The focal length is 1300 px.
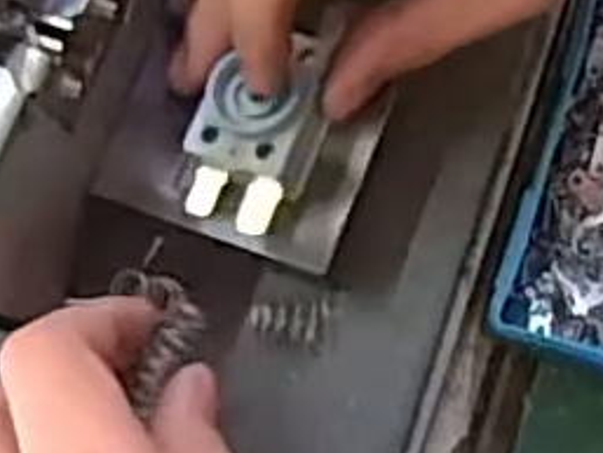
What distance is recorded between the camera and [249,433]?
0.346 m

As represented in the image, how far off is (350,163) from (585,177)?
7.7 centimetres

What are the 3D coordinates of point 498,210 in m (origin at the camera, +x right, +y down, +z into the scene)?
(0.055, -0.005, 0.364)

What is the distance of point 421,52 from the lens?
0.312 m

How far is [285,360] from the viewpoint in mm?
347

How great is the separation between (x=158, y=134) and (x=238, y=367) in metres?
0.064

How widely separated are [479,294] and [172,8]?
0.374 ft

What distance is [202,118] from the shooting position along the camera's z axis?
32.3cm

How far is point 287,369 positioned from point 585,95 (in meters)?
0.117

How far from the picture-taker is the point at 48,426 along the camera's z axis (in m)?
0.264

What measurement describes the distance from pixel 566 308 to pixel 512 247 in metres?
0.023

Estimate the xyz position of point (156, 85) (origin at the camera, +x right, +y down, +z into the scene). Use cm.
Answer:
(-3.8, -3.7, 34.7)

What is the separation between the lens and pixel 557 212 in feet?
1.200

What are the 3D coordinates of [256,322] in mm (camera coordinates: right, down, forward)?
(-11, 25, 347)

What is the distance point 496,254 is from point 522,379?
38 millimetres

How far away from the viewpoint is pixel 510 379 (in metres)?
0.369

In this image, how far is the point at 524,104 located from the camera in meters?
0.370

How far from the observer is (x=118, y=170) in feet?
1.117
